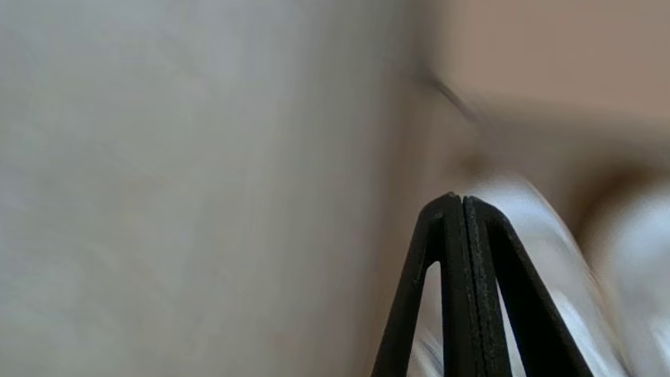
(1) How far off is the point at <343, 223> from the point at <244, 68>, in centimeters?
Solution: approx. 9.8 centimeters
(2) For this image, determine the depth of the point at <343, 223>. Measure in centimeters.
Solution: approx. 33.8 centimeters
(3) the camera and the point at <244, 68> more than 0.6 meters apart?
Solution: no
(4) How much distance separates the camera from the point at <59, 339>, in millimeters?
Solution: approx. 346 millimeters
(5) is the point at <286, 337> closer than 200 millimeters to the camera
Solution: no
